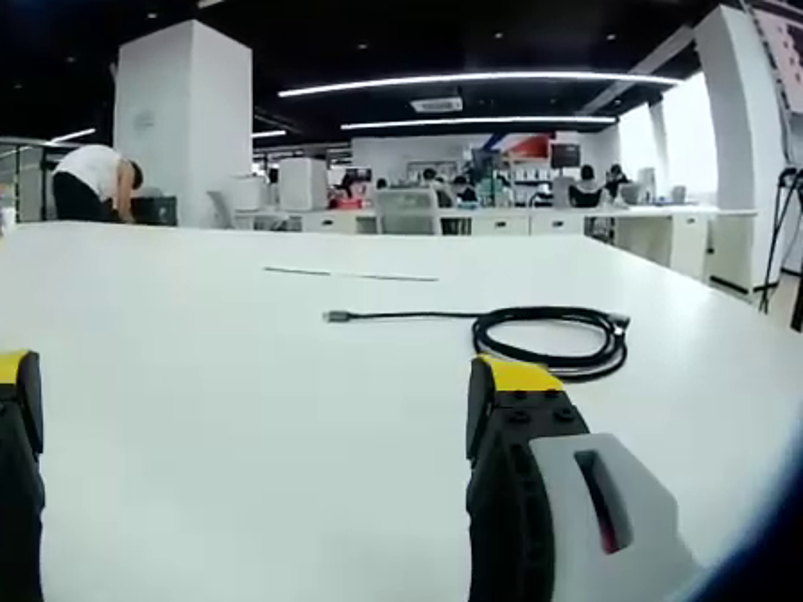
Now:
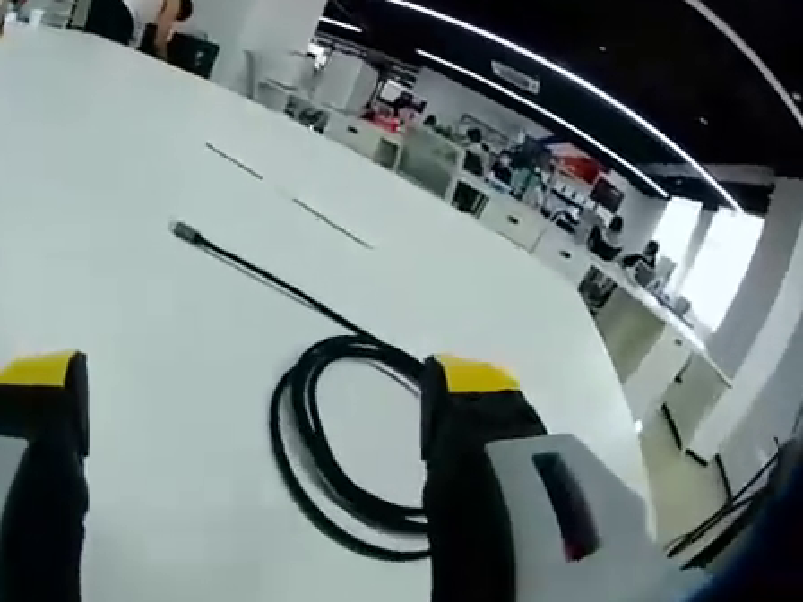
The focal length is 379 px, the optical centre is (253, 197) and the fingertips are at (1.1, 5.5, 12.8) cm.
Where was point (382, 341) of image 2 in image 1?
[525, 308]
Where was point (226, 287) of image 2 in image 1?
[394, 336]
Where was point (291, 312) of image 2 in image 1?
[445, 325]
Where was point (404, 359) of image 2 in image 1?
[549, 311]
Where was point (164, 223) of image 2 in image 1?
[316, 318]
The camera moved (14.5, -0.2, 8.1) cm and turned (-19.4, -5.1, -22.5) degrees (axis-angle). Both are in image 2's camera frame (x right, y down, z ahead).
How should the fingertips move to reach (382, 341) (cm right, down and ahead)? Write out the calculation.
In image 1: (525, 308)
Lens distortion: too large to triangulate
Estimated depth ≈ 24.8 cm
Right of the camera ≈ 9.3 cm
Down from the camera ≈ 10.4 cm
From the fingertips = (right, down, depth) − fingertips = (9.3, 10.4, 24.8) − (1.1, 5.5, 12.8) = (8.2, 4.9, 12.0) cm
Between the fingers? no
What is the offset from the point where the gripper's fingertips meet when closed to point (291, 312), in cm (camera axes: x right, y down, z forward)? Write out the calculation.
In image 1: (445, 325)
Lens distortion: too large to triangulate
Estimated depth ≈ 26.3 cm
Right of the camera ≈ 2.7 cm
Down from the camera ≈ 8.3 cm
From the fingertips = (right, down, depth) − fingertips = (2.7, 8.3, 26.3) − (1.1, 5.5, 12.8) = (1.6, 2.8, 13.5) cm
Between the fingers? no
